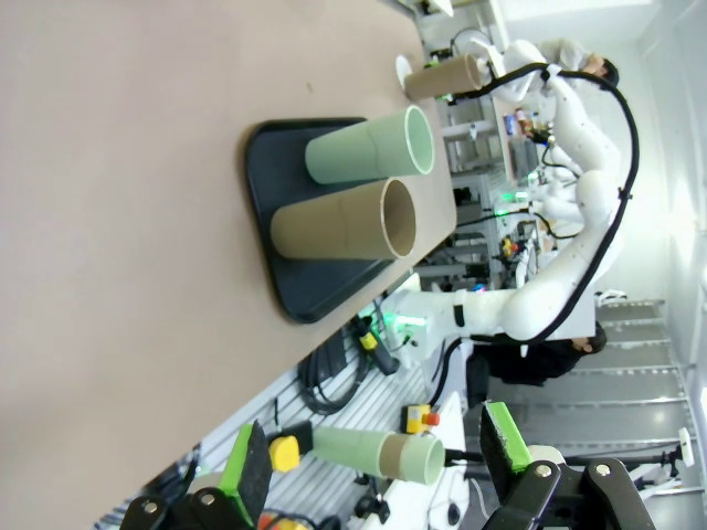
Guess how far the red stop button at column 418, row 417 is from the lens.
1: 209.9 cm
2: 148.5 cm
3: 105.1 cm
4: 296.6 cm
3

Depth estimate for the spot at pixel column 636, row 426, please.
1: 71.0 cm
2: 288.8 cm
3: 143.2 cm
2

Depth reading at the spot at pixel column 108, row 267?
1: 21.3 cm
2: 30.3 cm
2

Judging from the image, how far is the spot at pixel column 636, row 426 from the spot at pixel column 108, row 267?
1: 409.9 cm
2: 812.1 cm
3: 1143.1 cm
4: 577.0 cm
1

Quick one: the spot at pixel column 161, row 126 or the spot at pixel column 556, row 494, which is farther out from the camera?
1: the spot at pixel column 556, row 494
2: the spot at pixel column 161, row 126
2

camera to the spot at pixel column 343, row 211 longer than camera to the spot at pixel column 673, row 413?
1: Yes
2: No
2

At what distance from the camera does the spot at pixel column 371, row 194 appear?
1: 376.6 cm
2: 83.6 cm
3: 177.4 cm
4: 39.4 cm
4

